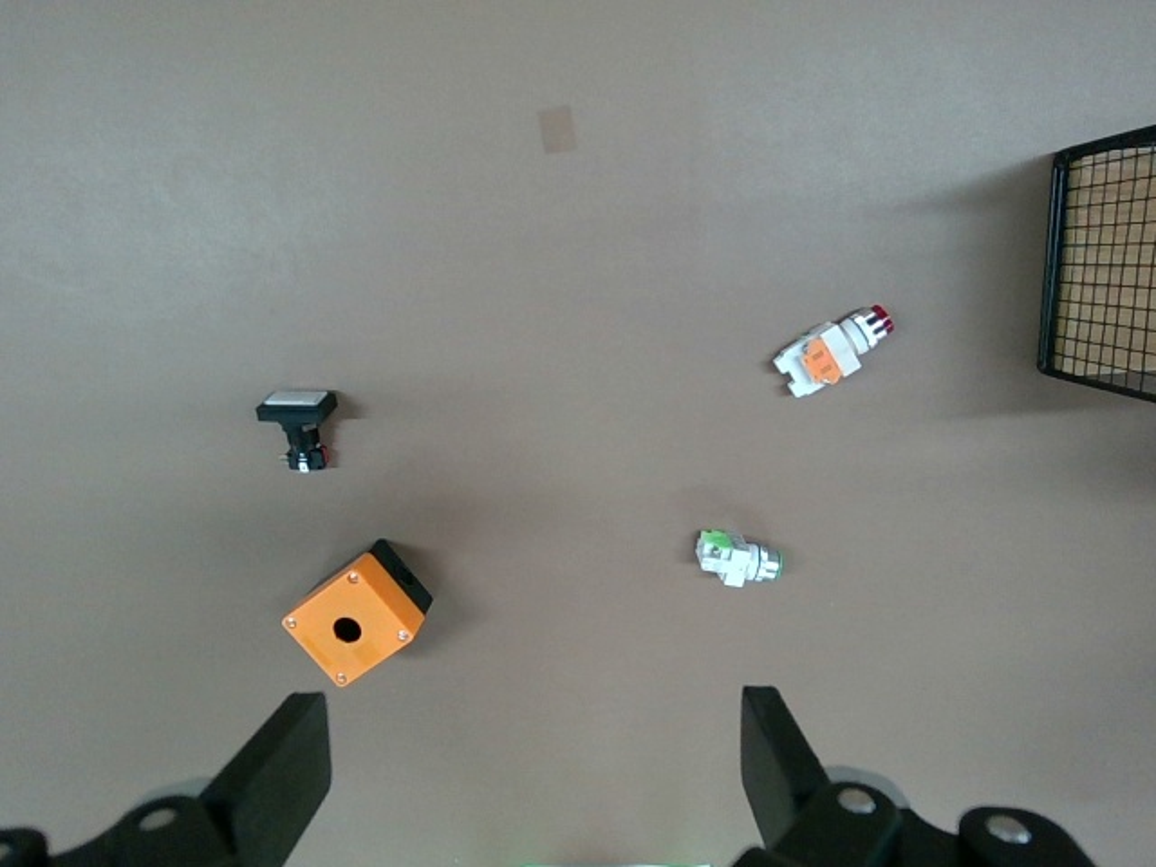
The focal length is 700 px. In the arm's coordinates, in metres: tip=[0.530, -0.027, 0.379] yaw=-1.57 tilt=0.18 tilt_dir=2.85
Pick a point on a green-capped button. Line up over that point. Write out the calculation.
Green-capped button: at (737, 559)
Where the gripper would land: (595, 392)
Offset right in the picture: about 0.106 m
Offset up in the picture: about -0.124 m
Picture right, in the arm's axes = (cos(yaw), sin(yaw)) = (cos(-1.57), sin(-1.57)) = (0.001, -1.000)
Picture up, in the arm's axes = (-sin(yaw), cos(yaw)) = (1.000, 0.001)
Move = offset right * picture right + offset up * picture up = 0.106 * (0.001, -1.000) + (-0.124) * (1.000, 0.001) = (-0.124, -0.106) m
Goal = tip + move = (0.530, -0.027) + (-0.124, -0.106) = (0.406, -0.133) m
Distance to move = sqrt((-0.124)^2 + (-0.106)^2) = 0.163 m
Already lined up (within 0.02 m)? 0.163 >= 0.02, so no
